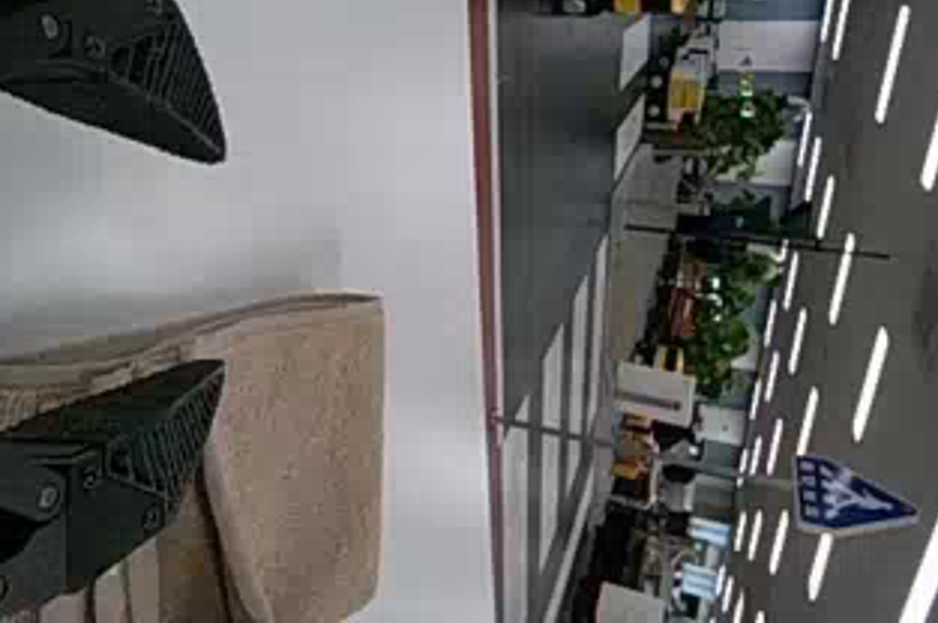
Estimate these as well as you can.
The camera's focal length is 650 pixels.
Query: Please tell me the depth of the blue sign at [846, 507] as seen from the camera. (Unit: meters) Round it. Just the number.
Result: 2.84
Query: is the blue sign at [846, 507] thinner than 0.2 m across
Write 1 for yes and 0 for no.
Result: 0
